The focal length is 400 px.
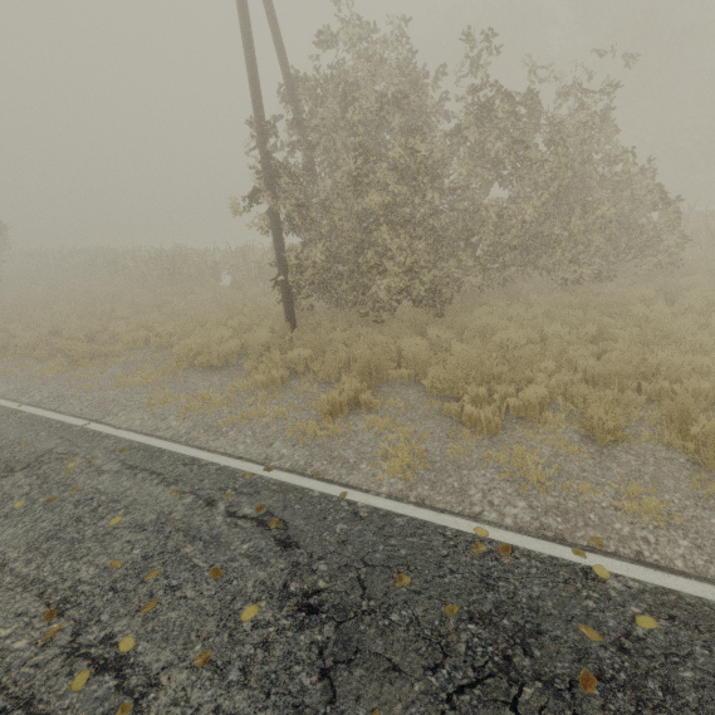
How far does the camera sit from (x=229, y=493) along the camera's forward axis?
5.13 metres

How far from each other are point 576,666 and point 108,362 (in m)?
11.5

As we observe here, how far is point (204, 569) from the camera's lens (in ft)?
13.4

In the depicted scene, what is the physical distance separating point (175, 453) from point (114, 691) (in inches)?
133

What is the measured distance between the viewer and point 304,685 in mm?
3016

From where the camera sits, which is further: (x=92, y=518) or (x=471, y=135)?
(x=471, y=135)

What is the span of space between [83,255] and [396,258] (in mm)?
28714

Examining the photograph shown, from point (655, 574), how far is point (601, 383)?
3.90m

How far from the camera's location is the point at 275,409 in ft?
23.2

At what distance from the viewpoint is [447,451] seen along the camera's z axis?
563 cm

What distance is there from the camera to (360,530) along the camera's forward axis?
434 centimetres

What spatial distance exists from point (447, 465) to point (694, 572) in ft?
8.59

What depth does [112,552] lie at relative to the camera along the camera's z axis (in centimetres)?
444

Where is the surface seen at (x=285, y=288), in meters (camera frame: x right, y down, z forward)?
(-1.80, -1.77, 10.21)

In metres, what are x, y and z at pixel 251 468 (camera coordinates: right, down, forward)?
(-1.45, 1.52, 5.63)

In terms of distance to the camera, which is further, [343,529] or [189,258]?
[189,258]

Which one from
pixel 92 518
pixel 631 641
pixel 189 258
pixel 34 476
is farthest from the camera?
pixel 189 258

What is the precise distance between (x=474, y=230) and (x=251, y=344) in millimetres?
6474

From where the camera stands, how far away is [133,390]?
8.96 metres

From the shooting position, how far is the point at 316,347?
932 cm

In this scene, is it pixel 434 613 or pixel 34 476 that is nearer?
pixel 434 613

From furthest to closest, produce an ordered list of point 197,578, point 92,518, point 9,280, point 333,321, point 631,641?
point 9,280 > point 333,321 > point 92,518 > point 197,578 > point 631,641
